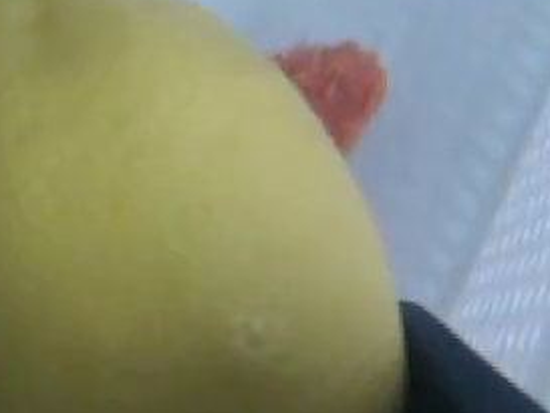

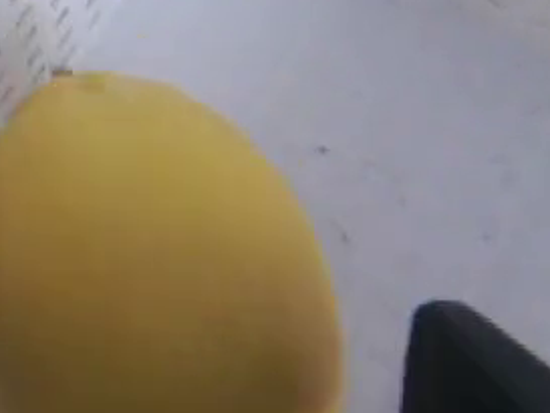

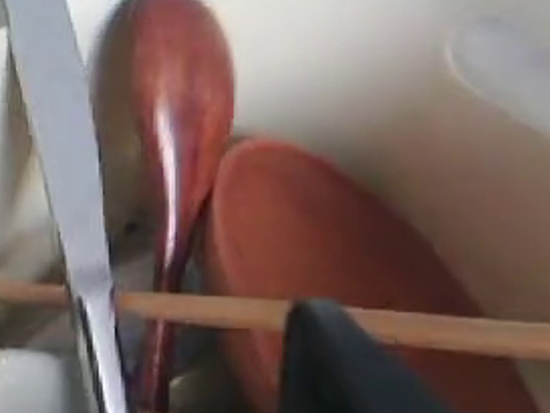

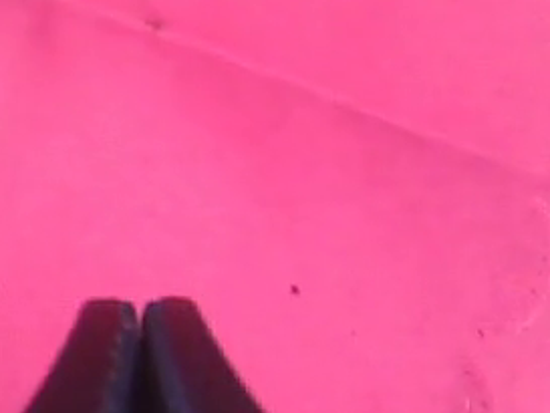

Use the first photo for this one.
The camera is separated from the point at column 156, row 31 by 9.7 cm.
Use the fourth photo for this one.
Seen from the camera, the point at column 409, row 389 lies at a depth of 21.8 cm.
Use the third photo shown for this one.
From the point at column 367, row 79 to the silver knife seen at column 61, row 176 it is 12.9 cm.
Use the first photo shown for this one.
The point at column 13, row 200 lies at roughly 8.6 cm from the camera.
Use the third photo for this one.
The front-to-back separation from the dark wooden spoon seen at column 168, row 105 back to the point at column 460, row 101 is 6.6 cm.
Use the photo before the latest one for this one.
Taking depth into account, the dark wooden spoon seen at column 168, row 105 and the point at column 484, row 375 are 14.0 cm apart.
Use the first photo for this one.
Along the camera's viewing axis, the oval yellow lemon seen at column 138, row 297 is 8.5 cm out.
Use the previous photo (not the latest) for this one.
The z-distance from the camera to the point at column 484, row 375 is 32.8 cm.
